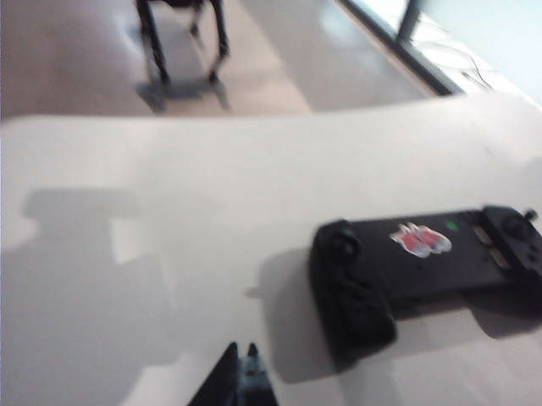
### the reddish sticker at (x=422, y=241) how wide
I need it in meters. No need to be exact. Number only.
0.04

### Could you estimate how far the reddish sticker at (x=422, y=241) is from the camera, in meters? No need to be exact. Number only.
0.34

